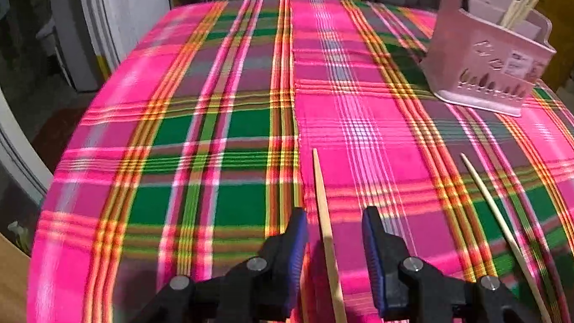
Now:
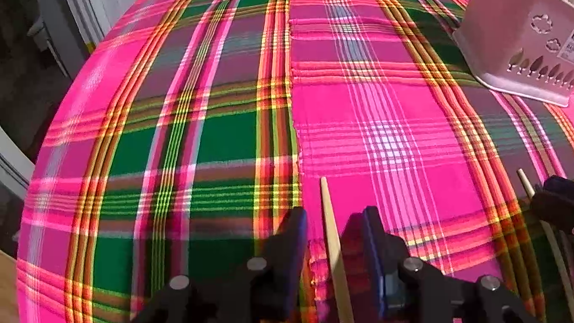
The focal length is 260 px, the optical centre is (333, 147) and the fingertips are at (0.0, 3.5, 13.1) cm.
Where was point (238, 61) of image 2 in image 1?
[255, 76]
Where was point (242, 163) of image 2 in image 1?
[259, 138]
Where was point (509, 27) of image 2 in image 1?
[457, 52]
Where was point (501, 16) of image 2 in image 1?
[451, 45]
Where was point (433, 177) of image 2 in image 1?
[391, 154]
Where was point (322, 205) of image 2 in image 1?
[313, 165]
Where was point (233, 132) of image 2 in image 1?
[253, 120]
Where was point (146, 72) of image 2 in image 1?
[180, 78]
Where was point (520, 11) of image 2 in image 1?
[464, 40]
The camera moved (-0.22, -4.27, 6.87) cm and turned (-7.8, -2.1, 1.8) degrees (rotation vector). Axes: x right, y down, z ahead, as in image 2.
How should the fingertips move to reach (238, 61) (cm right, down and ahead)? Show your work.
Match in image 1: (255, 76)
Lens distortion: too large to triangulate
Estimated depth: about 19.2 cm
Right of the camera: about -7.7 cm
Down from the camera: about -6.9 cm
From the fingertips = (right, down, depth) - fingertips = (-7.7, -6.9, 19.2) - (0.0, 3.5, 13.1) = (-7.7, -10.4, 6.1) cm
If I closed now, would that point be between the fingertips? no
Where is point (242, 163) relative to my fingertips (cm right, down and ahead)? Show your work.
Match in image 1: (259, 138)
Lens distortion: small
Without the rotation = (259, 138) rotated by (7.8, 2.1, -1.8) degrees = (267, 105)
Parallax in y = 105 - 163 = -58 px
Pixels from centre = 105 - 147 = -42 px
Depth = (focal length * move down - pixels from centre * move ahead) / parallax = (260 * (-4.27) - (-42) * 6.87) / (-58) = (-1110.2 - (-288.54)) / (-58) = -821.66 / (-58) = 14.2 cm
Right of the camera: about -5.2 cm
Down from the camera: about 0.9 cm
From the fingertips = (right, down, depth) - fingertips = (-5.2, 0.9, 14.2) - (0.0, 3.5, 13.1) = (-5.2, -2.6, 1.1) cm
If I closed now, would that point be between the fingertips? no
